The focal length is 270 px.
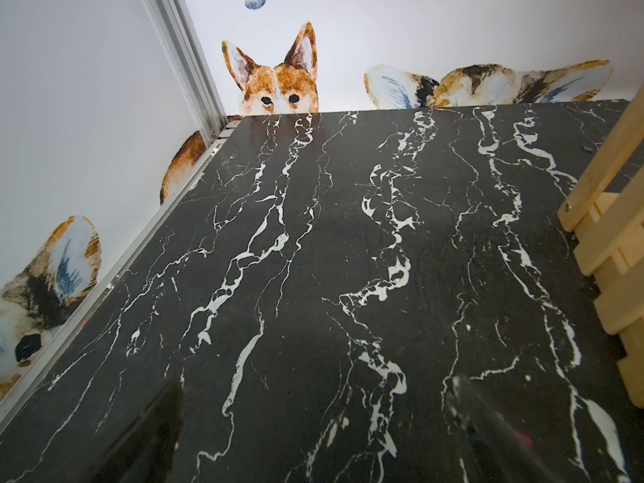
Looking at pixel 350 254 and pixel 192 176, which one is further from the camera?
pixel 192 176

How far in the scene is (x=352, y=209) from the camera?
0.259 meters

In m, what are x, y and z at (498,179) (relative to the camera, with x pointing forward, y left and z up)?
(0.257, -0.166, 0.055)

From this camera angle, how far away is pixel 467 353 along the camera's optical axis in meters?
0.165

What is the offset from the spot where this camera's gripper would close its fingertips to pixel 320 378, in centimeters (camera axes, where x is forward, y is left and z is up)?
(7.1, 0.0, -3.0)

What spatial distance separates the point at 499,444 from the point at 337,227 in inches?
7.39

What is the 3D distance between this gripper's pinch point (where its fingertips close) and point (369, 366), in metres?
0.081

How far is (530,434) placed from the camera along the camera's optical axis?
0.451 ft

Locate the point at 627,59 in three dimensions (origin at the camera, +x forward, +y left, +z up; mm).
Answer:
(310, -348, 194)

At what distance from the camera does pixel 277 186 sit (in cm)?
29.9

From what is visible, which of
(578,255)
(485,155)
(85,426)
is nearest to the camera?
(85,426)

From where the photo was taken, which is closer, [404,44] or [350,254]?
[350,254]

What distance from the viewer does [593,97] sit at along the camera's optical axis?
0.342 meters

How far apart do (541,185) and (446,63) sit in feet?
0.654

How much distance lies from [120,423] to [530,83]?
51.9 centimetres

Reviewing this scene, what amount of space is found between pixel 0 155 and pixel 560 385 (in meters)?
0.421

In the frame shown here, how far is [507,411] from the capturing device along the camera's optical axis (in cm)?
14.5

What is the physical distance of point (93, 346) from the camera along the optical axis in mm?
201

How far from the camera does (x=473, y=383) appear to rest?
155mm

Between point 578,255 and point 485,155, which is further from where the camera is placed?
point 485,155

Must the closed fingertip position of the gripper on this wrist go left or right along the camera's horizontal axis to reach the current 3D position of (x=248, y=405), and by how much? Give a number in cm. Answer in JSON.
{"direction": "left", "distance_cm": 4.3}

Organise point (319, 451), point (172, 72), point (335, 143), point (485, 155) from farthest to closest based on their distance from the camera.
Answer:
point (172, 72) > point (335, 143) > point (485, 155) > point (319, 451)

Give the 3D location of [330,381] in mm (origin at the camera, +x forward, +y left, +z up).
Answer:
(165, -5, -79)

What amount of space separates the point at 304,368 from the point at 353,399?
3.4cm

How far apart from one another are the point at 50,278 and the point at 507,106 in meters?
0.532

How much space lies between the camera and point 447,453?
137mm

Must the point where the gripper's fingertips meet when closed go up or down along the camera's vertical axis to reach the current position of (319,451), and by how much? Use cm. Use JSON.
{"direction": "down", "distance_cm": 5.5}
